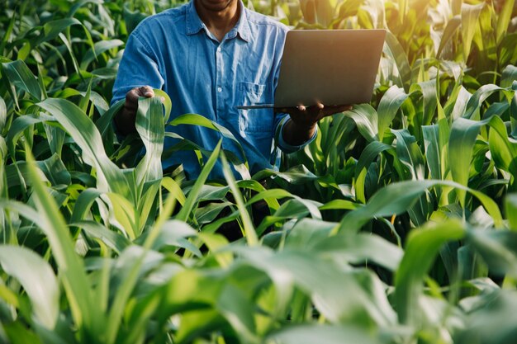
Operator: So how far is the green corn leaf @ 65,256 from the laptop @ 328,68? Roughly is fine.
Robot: About 5 feet.
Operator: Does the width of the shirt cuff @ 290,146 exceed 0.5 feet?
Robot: No.
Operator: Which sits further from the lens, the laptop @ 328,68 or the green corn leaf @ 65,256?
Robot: The laptop.
